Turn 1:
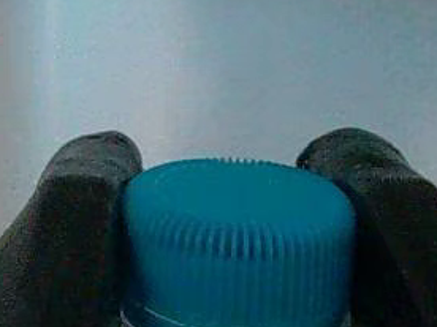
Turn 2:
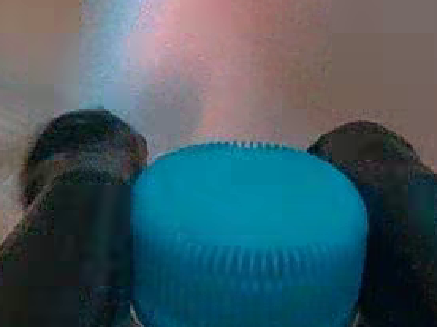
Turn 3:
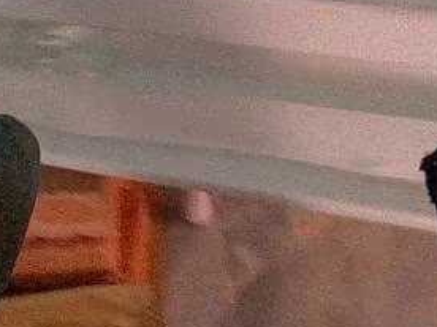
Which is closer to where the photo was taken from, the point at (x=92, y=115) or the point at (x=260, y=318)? point at (x=92, y=115)
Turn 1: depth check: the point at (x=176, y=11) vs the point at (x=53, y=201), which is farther point at (x=176, y=11)
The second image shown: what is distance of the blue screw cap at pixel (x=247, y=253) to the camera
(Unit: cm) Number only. 6.8
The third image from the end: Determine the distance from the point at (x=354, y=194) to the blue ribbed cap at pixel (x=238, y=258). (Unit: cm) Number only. 1.9
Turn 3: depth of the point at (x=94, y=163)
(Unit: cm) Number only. 28.5
